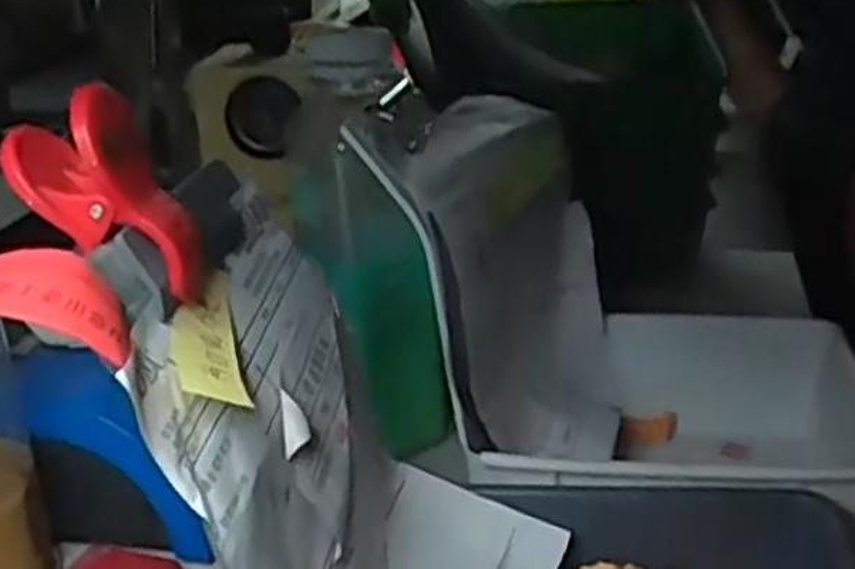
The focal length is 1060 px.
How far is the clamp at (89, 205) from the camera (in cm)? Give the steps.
Edges: (72, 96), (197, 299)
Real span ≈ 6.4 cm
Span in pixels = sqrt((197 - 72)^2 + (299 - 96)^2) = 238 px
Distance from the camera = focal length * real span / span in pixels = 1060 * 6.4 / 238 = 28.5 cm
